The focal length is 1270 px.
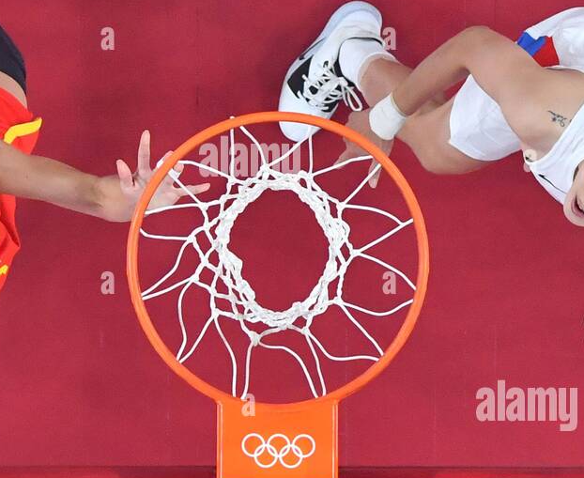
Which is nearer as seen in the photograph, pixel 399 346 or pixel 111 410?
pixel 399 346

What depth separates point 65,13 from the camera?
4.81m

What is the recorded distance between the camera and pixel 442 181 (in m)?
4.89

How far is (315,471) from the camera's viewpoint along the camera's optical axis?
145 inches

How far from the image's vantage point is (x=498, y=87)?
13.5ft

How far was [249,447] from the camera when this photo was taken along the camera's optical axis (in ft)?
12.1

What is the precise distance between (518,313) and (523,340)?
107mm

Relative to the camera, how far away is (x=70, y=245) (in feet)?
16.0

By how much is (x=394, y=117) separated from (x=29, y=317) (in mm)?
1665

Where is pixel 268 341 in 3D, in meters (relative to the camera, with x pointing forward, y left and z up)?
(4.86, 0.09, -0.39)

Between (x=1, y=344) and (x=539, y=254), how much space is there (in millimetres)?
2108

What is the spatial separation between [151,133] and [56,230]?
0.52m

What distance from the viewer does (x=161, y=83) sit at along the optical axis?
15.9ft

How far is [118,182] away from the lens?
4385 mm

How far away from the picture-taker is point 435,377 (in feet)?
16.2

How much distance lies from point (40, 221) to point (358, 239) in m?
1.23

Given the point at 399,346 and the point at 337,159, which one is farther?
the point at 337,159

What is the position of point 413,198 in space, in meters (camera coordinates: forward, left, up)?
(3.69, -0.35, 0.12)

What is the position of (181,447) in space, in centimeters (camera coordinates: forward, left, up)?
(492, 43, -81)

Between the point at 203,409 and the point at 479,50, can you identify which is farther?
the point at 203,409

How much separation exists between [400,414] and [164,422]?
91 centimetres
